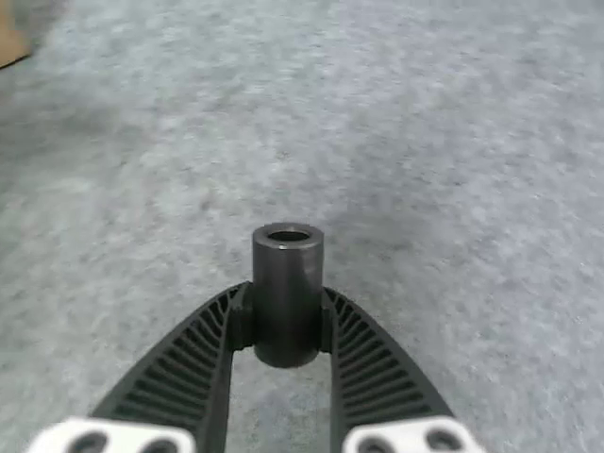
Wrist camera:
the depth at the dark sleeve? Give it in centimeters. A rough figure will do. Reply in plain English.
12 cm or so.
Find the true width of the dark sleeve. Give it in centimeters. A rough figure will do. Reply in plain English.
Close to 2 cm.
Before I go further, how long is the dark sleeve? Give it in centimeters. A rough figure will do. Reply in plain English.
Probably 4 cm.
